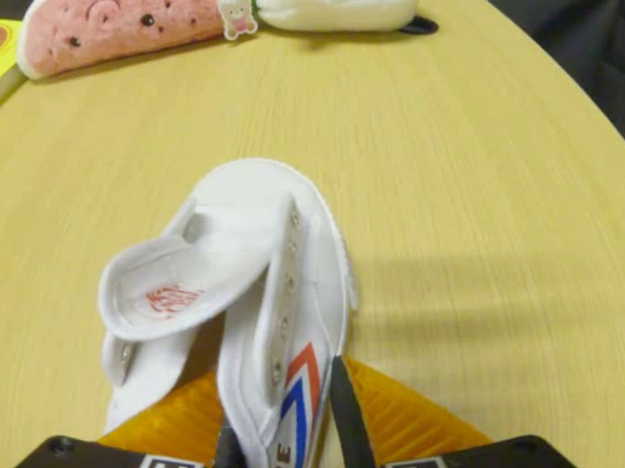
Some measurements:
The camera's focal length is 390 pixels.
Question: How much distance separates the camera from the point at 470,369?
Answer: 5.8 in

Question: How much distance separates the camera from the point at 69,213?
Answer: 9.4 in

Question: How much distance separates the camera from the watermelon toy near 123,9?
Answer: 12.0 in

Question: How much distance separates the camera from the point at 282,160?
Answer: 9.9 in

Question: How much distance separates the camera from the point at 98,398?
Answer: 5.9 in

Question: How much distance separates the camera from the point at 513,286?
Answer: 6.7 in

Question: How far does the point at 158,92 lie from the point of view of this shot?
Answer: 12.9 in

